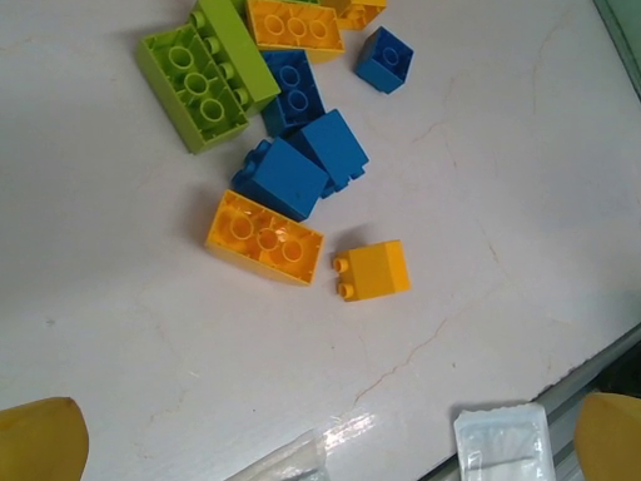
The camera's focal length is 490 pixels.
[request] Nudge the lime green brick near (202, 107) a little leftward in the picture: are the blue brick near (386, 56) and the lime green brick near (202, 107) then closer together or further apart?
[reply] Further apart
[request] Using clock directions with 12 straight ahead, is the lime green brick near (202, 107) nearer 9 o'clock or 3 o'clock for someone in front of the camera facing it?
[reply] 3 o'clock
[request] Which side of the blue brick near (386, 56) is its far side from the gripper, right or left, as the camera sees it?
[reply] Right
